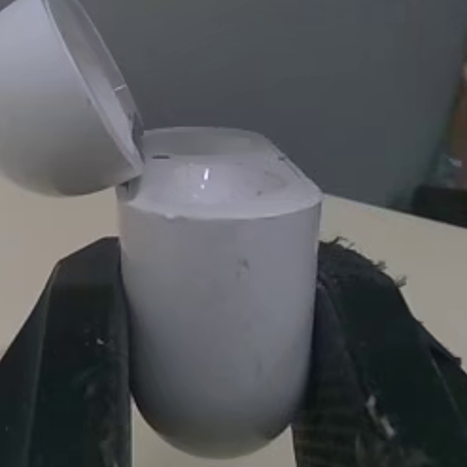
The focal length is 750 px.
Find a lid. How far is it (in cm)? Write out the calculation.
Pixel: (53, 118)
Edge pixels: (1, 12), (91, 191)
Span in pixels = √((91 - 1)² + (191 - 12)²) = 200 px
True span ≈ 2.0 cm
Distance = focal length × true span / span in pixels = 750 × 2.0 / 200 = 7.5 cm
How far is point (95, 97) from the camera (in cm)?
7.1
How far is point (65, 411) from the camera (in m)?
0.063
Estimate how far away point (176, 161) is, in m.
0.077
